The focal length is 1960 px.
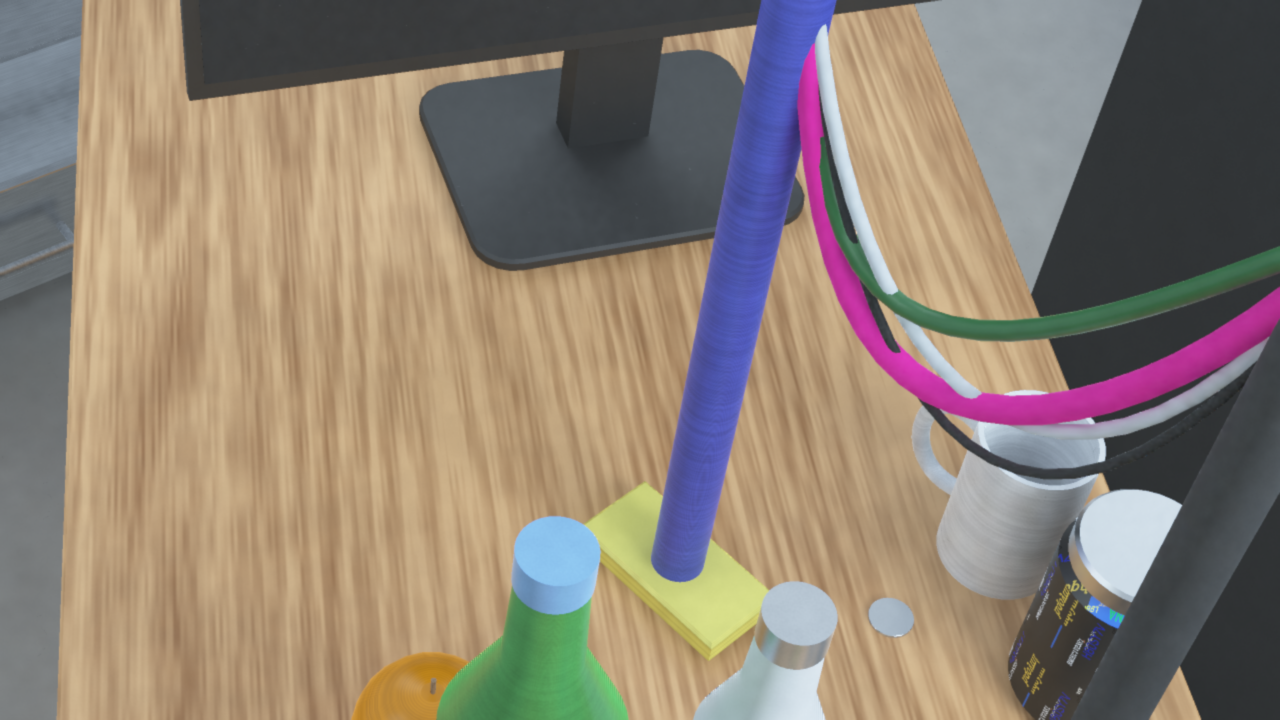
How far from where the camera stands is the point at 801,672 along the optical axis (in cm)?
76.9

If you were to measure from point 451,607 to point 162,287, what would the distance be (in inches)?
11.02

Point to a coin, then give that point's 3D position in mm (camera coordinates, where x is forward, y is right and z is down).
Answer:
(890,617), at (1049, 134, 138)

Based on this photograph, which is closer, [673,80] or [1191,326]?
[673,80]

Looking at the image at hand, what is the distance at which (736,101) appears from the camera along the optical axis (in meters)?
1.31

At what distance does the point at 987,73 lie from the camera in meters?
2.49

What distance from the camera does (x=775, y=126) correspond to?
0.80 meters

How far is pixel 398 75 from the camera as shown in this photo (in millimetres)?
1300

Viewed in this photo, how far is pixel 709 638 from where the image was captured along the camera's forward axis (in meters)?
1.01

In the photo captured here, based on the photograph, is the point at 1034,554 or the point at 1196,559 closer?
the point at 1196,559

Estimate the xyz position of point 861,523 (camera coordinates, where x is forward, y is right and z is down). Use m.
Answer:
(1.092, 0.123, 0.091)

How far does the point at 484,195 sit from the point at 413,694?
40.4cm

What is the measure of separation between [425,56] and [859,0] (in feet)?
0.92

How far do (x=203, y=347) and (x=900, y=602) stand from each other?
16.49 inches

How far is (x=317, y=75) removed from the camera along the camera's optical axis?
1130 millimetres

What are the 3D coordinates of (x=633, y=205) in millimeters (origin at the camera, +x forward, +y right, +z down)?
(1228, -4, -97)

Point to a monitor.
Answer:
(524, 131)

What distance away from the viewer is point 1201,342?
696 millimetres

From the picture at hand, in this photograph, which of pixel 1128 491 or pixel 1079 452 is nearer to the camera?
pixel 1128 491
